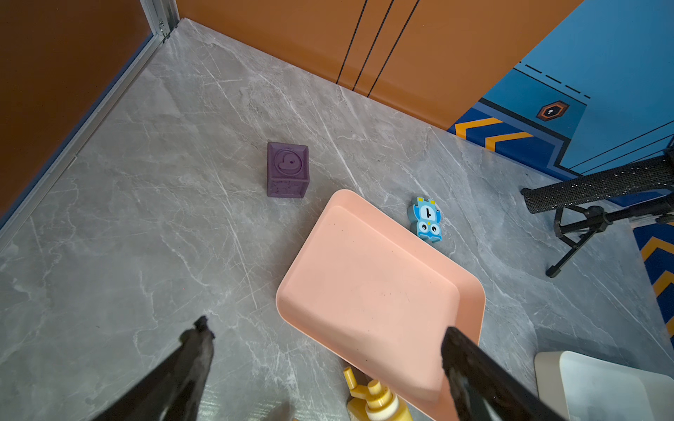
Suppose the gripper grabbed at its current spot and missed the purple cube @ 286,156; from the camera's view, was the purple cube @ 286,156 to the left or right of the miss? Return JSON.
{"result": "left"}
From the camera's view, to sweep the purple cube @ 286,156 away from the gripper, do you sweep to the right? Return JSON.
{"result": "no"}
